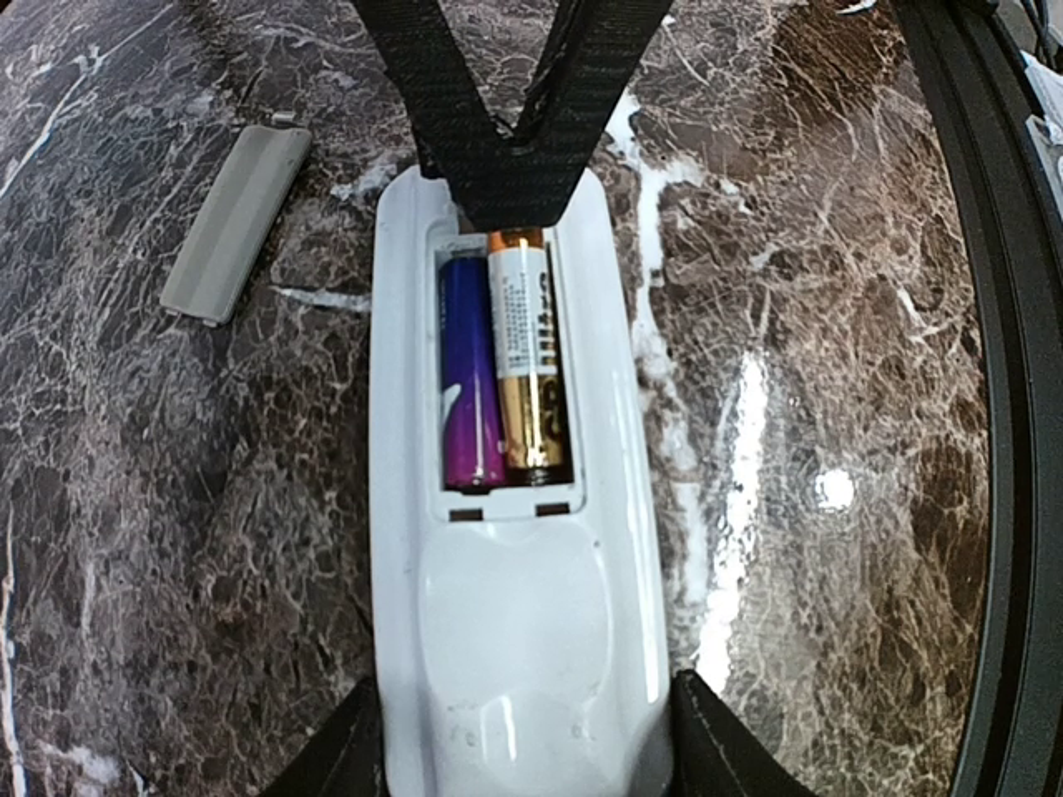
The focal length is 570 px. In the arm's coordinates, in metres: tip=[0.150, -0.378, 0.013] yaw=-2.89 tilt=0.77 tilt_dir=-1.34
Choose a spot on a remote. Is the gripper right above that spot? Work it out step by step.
Remote: at (517, 631)
Where the gripper would land: (531, 702)
Offset right in the image ≈ -0.003 m
Offset up in the image ≈ 0.014 m
Image right, in the arm's axes = (cos(yaw), sin(yaw)) = (cos(-2.89), sin(-2.89)) = (-0.969, -0.249)
Image up, in the arm's axes = (-sin(yaw), cos(yaw)) = (0.249, -0.969)
Move = offset right × image right + offset up × image up = -0.003 × (-0.969, -0.249) + 0.014 × (0.249, -0.969) = (0.006, -0.013) m
New position = tip + move = (0.150, -0.378) + (0.006, -0.013) = (0.156, -0.391) m
Length of the move = √(0.006² + (-0.013)²) = 0.014 m
Lined up (within 0.02 m)? 0.014 < 0.02, so yes
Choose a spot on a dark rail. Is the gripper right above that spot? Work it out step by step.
Dark rail: at (995, 415)
Where the gripper would land: (531, 702)
Offset right in the image ≈ 0.123 m
Offset up in the image ≈ 0.052 m
Image right, in the arm's axes = (cos(yaw), sin(yaw)) = (cos(-2.89), sin(-2.89)) = (-0.969, -0.249)
Image up, in the arm's axes = (-sin(yaw), cos(yaw)) = (0.249, -0.969)
Move = offset right × image right + offset up × image up = 0.123 × (-0.969, -0.249) + 0.052 × (0.249, -0.969) = (-0.106, -0.081) m
New position = tip + move = (0.150, -0.378) + (-0.106, -0.081) = (0.044, -0.459) m
Length of the move = √((-0.106)² + (-0.081)²) = 0.133 m
Lined up (within 0.02 m)? 0.133 ≥ 0.02, so no
